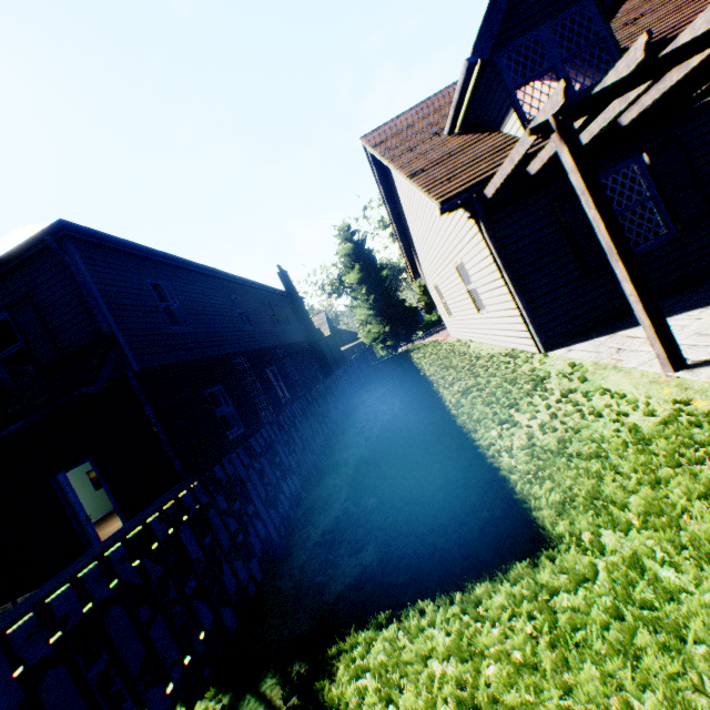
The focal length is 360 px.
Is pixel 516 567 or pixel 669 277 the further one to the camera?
pixel 669 277

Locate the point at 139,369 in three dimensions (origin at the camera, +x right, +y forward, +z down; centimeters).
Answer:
(-487, 801, 34)

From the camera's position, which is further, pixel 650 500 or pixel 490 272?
pixel 490 272

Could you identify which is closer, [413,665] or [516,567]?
[413,665]

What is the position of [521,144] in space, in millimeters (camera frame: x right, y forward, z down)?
(2129, 4527, -2681)

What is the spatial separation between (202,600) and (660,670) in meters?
2.98

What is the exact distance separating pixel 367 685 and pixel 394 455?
324cm

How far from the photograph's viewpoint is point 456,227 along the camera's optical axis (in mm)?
8141

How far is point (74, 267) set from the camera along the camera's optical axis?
7719mm

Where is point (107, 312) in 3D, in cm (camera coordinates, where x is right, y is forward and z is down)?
(-551, 789, -95)

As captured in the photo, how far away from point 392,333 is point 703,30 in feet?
101

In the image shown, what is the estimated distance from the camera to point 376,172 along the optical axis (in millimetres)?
12555

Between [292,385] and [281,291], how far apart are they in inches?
294

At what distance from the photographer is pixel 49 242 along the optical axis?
24.5ft

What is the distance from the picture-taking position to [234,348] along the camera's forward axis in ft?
42.8

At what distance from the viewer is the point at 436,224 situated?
382 inches

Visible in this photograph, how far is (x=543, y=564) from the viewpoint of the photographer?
2320 millimetres

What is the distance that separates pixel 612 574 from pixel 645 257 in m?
6.84

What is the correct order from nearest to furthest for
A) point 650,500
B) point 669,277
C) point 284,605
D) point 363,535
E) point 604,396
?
point 650,500 → point 284,605 → point 363,535 → point 604,396 → point 669,277

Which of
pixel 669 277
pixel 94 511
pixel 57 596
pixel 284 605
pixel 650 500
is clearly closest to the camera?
pixel 57 596

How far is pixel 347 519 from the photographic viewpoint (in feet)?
14.3

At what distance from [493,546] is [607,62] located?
30.1 feet

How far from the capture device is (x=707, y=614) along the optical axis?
1616 mm
